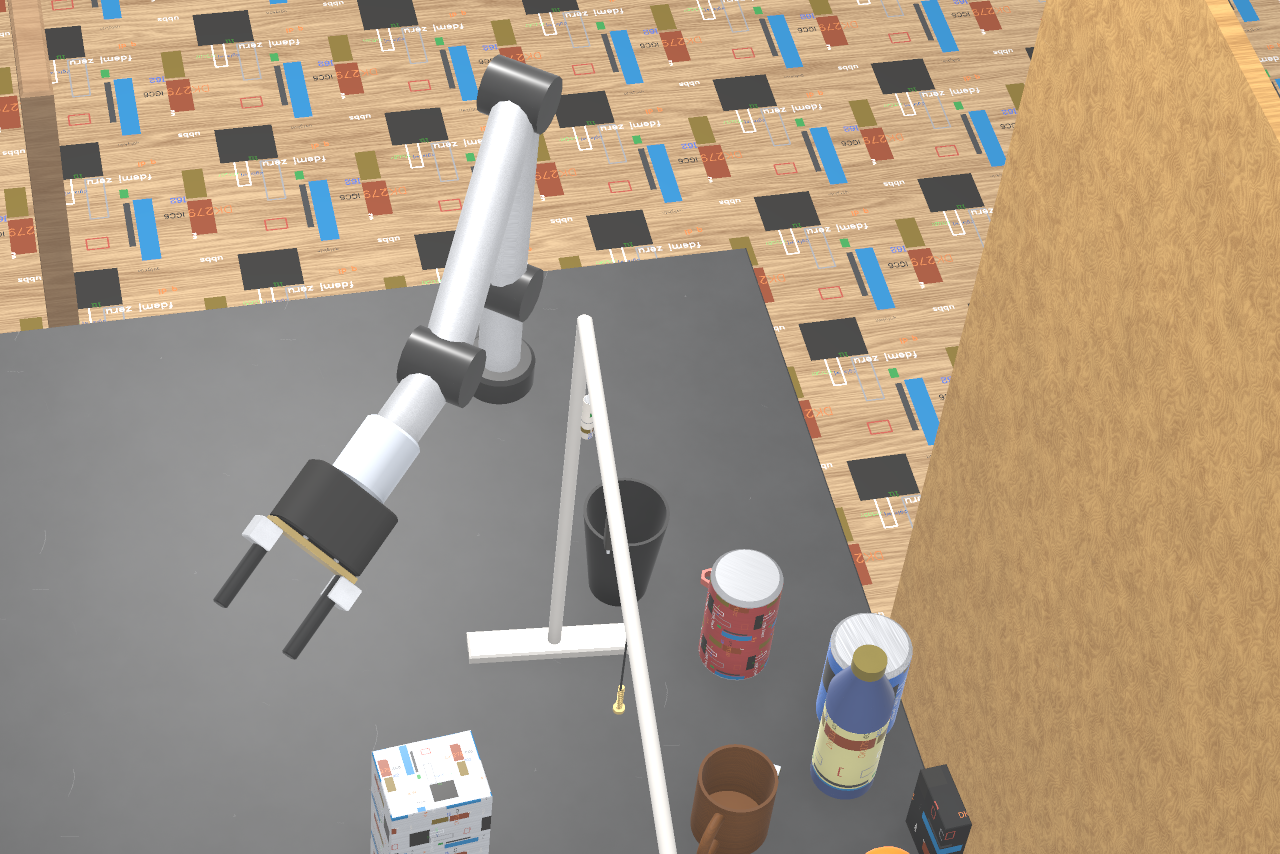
Operator: Who's closer to the camera, point (824, 155) or the mug at pixel (733, 800)?
Robot: the mug at pixel (733, 800)
Operator: Who's closer to the camera, the battery at pixel (586, 420) or point (200, 350)?
Robot: the battery at pixel (586, 420)
Operator: Who's closer to the camera, point (919, 823) or point (1087, 543)?
Robot: point (919, 823)
Operator: Quick one: depth of the cup at pixel (640, 532), in m?
Robot: 2.62 m
Operator: Estimate how far from the lens the bottle at pixel (853, 726) is. [m]
Robot: 2.41 m
Operator: Say the depth of point (939, 812). [m]
Robot: 2.40 m
Operator: Using depth, how far is the bottle at pixel (853, 726) from the mug at pixel (733, 800), in m?
Robot: 0.15 m
